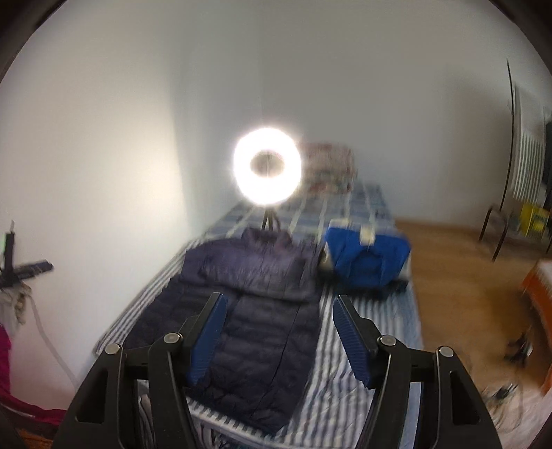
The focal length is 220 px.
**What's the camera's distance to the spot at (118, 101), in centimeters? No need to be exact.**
50 centimeters

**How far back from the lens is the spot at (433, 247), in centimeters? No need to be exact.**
136 centimeters

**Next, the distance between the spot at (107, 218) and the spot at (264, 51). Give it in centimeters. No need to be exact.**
172 centimeters

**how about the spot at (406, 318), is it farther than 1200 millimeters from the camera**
no

